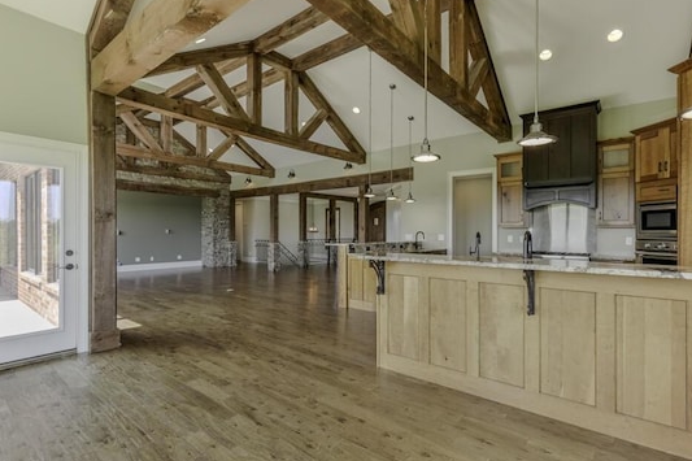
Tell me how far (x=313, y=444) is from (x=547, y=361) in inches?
66.0

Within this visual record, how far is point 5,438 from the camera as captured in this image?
7.22ft

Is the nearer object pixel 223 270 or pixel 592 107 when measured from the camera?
pixel 592 107

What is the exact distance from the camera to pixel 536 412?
104 inches

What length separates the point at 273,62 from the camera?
7190mm

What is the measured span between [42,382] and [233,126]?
178 inches

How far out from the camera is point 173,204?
12.6 meters

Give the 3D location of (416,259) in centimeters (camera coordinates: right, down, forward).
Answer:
(58, 24, 317)

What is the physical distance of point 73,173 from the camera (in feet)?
11.8

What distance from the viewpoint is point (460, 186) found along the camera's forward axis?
9.18 metres

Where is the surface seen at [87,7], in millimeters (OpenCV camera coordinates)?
(-2502, -2159, 3465)

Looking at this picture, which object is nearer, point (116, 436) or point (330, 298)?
point (116, 436)

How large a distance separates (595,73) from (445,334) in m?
5.06

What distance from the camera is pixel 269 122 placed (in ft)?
31.6

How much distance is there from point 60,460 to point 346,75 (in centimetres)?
717

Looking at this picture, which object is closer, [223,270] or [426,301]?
[426,301]

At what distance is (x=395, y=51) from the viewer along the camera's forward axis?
3386 mm

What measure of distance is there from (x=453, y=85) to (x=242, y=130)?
3.66 meters

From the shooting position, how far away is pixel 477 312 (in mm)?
2938

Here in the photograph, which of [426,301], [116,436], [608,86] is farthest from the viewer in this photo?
[608,86]

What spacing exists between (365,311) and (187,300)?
3.20 meters

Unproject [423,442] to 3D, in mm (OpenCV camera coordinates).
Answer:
(462, 1269, 2268)

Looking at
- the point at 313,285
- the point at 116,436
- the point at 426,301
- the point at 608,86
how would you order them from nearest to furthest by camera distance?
the point at 116,436, the point at 426,301, the point at 608,86, the point at 313,285
